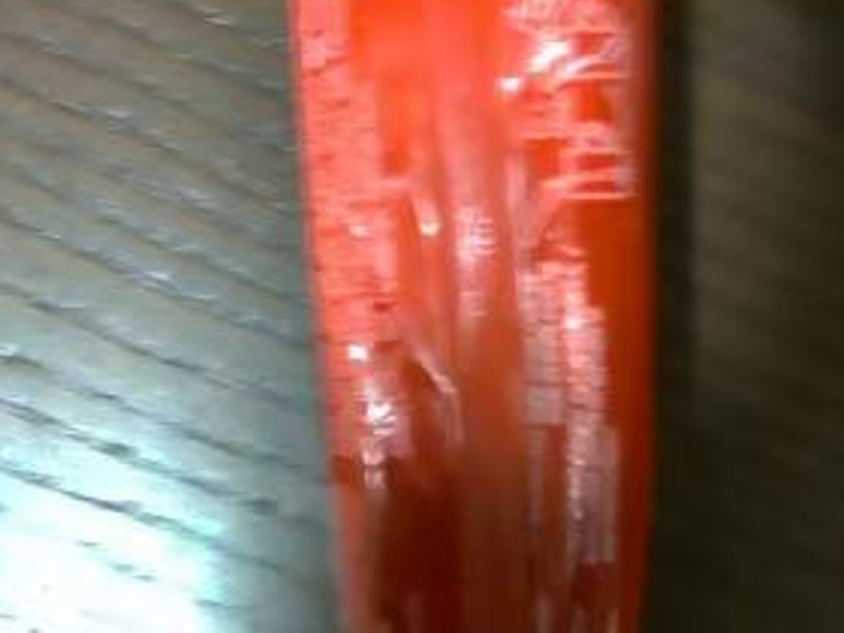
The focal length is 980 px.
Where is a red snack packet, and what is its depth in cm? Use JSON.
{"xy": [474, 13], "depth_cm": 7.2}
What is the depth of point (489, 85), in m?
0.073
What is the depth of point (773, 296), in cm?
8.8
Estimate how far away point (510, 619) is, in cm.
7.9
